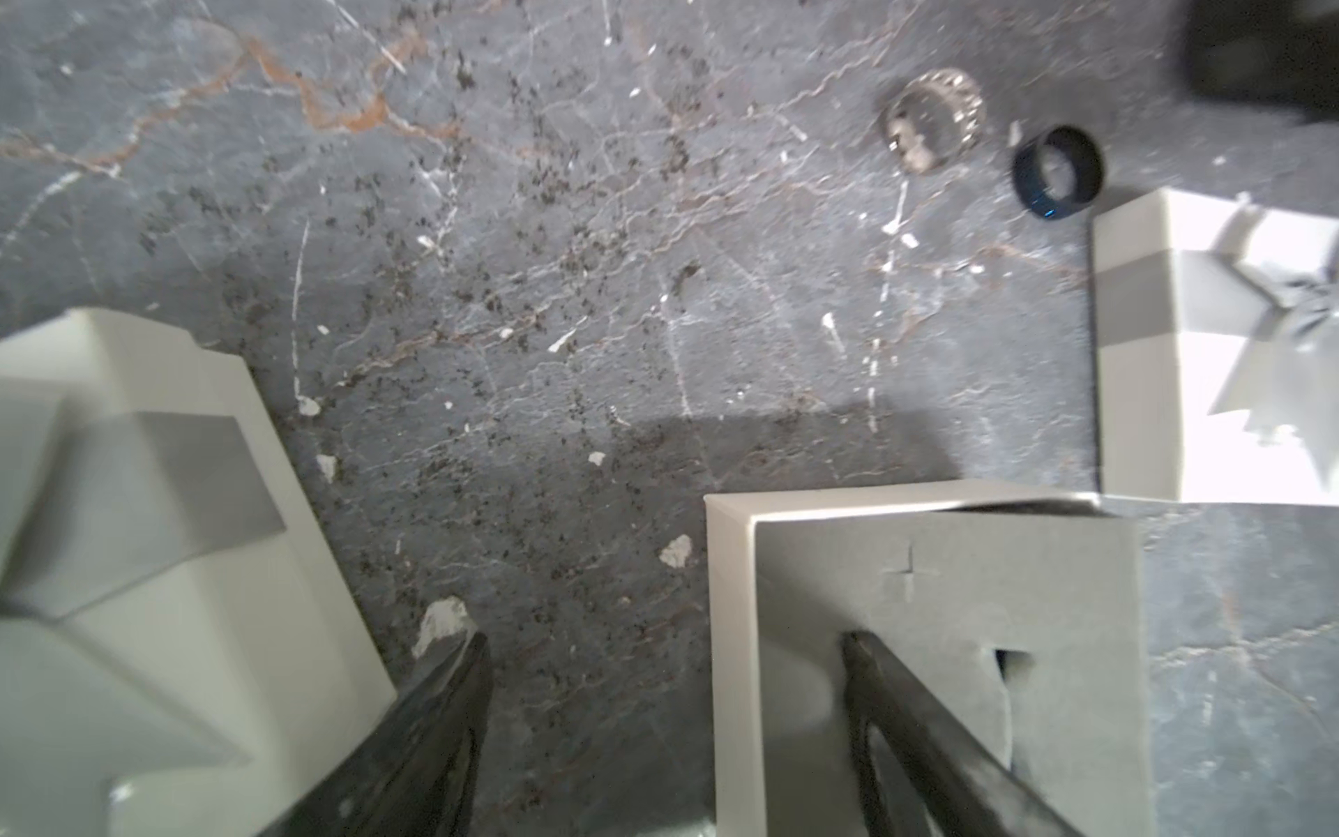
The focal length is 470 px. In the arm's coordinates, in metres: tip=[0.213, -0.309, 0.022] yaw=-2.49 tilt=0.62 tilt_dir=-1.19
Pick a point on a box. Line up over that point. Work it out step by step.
Box: pixel (731, 653)
Spot straight below the gripper: (659, 644)
Gap right in the image ≈ 0.011 m
Gap up in the image ≈ 0.004 m
Image right, in the arm's axes = (cos(yaw), sin(yaw)) = (cos(-2.49), sin(-2.49)) = (-0.795, -0.606)
Image up, in the arm's axes = (-sin(yaw), cos(yaw)) = (0.606, -0.795)
Move = gap right × image right + gap up × image up = 0.011 × (-0.795, -0.606) + 0.004 × (0.606, -0.795) = (-0.006, -0.010) m
New position = tip + move = (0.213, -0.309) + (-0.006, -0.010) = (0.207, -0.319) m
Distance to move = √((-0.006)² + (-0.010)²) = 0.012 m
Lined up before moving (within 0.02 m)? 0.012 < 0.02, so yes
